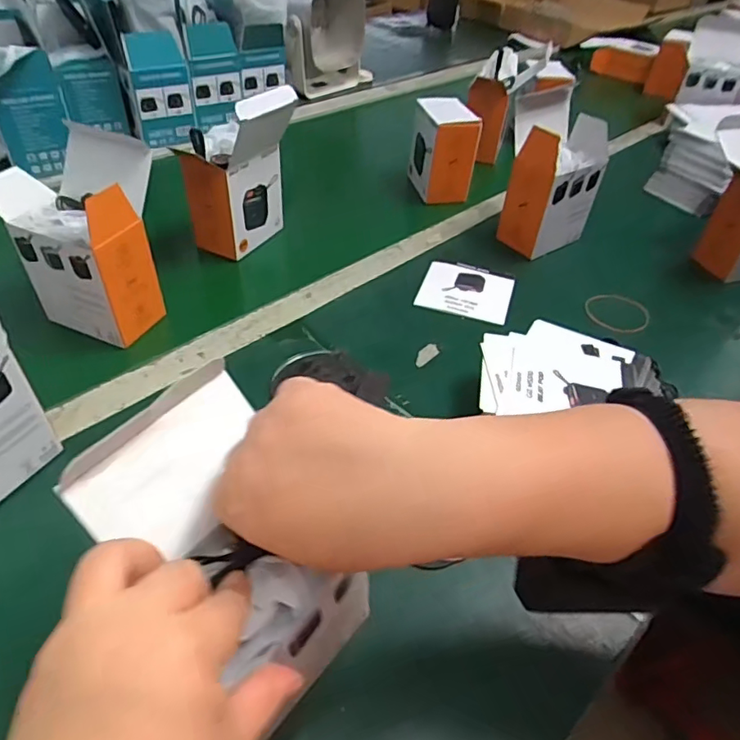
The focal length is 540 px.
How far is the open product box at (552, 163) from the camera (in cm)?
66.0
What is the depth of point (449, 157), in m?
0.73
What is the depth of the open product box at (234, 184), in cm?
60.8
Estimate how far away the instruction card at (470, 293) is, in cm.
61.9
